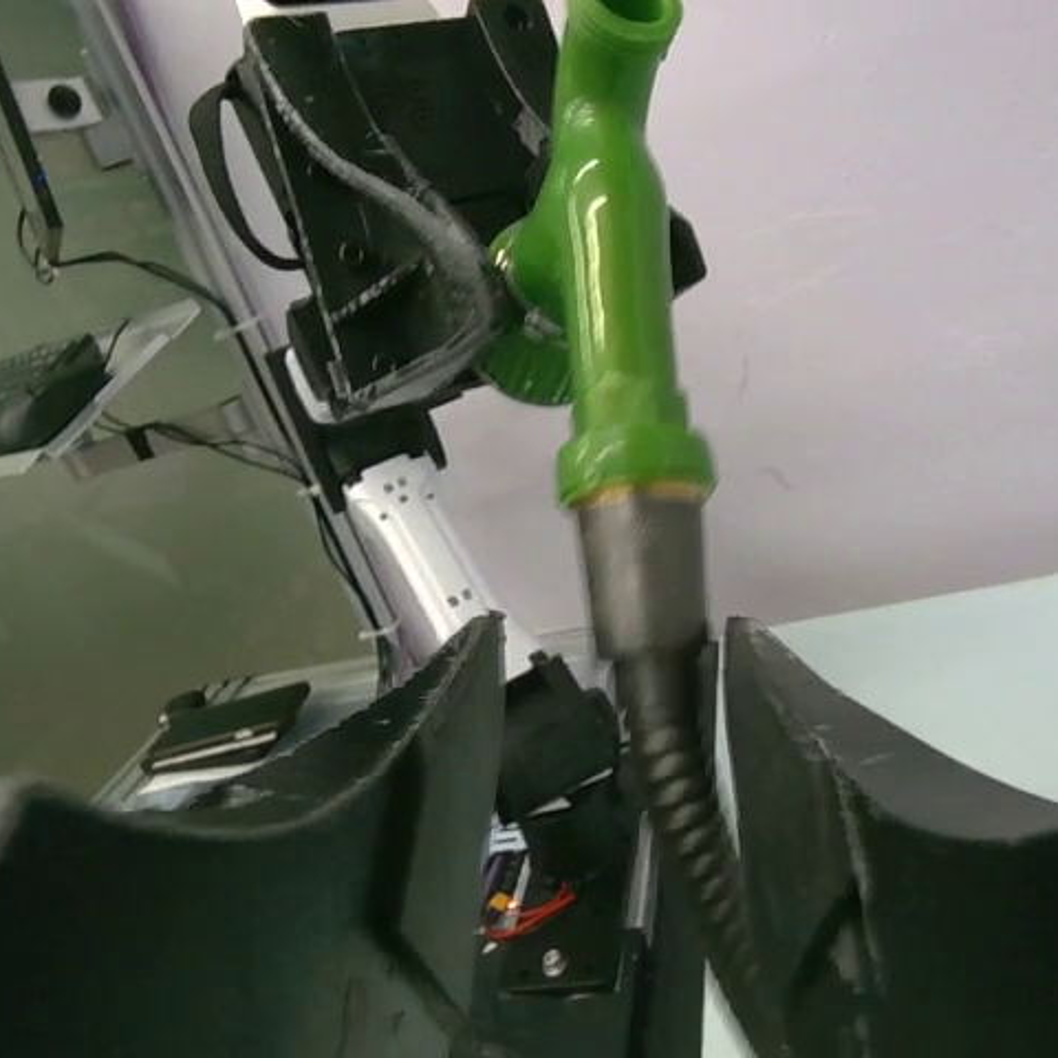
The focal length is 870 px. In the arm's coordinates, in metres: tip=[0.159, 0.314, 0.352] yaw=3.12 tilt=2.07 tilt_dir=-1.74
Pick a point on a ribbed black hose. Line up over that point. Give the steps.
Ribbed black hose: pixel (660, 684)
Spot straight below the gripper: (615, 632)
Error right in the image ≈ 0.006 m
Error up in the image ≈ -0.012 m
Image right, in the arm's axes = (cos(yaw), sin(yaw)) = (cos(3.12), sin(3.12)) = (-1.000, 0.022)
Image up, in the arm's axes = (-sin(yaw), cos(yaw)) = (-0.022, -1.000)
Move = error right · image right + error up · image up = 0.006 · (-1.000, 0.022) + (-0.012) · (-0.022, -1.000) = (-0.006, 0.012) m
Goal = tip + move = (0.159, 0.314) + (-0.006, 0.012) = (0.153, 0.326) m
Distance to move = √((-0.006)² + 0.012²) = 0.013 m
Lined up before the move (within 0.02 m)? 0.013 < 0.02, so yes
